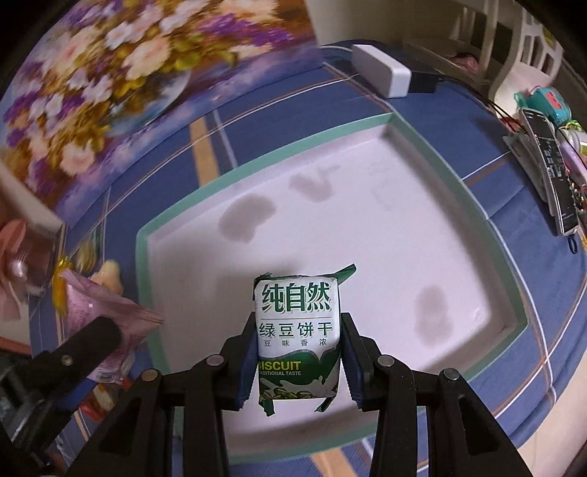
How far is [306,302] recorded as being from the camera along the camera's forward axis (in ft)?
0.332

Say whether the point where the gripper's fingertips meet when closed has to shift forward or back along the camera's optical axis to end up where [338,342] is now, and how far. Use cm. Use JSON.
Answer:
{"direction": "back", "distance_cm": 3.2}

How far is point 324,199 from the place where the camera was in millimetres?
190

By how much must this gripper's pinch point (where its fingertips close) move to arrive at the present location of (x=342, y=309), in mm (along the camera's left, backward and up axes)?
(-33, -32, -1)

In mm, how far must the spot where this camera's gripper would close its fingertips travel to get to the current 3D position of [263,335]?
35

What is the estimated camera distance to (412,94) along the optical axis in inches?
8.59

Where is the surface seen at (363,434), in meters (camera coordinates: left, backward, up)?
(-0.043, -0.110, -0.116)

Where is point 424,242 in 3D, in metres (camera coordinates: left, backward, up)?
(-0.104, -0.163, 0.013)

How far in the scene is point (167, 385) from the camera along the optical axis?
63mm

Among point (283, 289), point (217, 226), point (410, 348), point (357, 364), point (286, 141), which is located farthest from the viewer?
point (286, 141)

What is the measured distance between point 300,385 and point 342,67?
1.332ft

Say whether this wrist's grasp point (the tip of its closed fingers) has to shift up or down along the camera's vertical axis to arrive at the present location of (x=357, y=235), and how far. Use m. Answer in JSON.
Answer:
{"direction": "up", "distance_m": 0.055}

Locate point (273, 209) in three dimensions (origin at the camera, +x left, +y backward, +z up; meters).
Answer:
(0.021, -0.197, 0.043)

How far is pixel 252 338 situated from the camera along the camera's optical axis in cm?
9.3

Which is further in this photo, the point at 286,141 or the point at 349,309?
the point at 286,141

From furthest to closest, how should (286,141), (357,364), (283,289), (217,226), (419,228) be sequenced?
(286,141), (217,226), (419,228), (283,289), (357,364)

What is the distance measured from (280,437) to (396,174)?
249mm

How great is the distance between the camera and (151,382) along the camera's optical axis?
5.8cm

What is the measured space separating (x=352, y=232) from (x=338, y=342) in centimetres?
10.3

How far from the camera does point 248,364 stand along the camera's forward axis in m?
0.080

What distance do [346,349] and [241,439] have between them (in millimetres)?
142

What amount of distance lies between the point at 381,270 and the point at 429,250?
4.6cm

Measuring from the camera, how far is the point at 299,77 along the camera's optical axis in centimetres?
26.7

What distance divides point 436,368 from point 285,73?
41.3cm

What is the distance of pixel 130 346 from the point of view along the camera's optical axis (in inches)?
3.73

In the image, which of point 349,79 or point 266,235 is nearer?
point 266,235

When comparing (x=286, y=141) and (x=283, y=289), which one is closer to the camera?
(x=283, y=289)
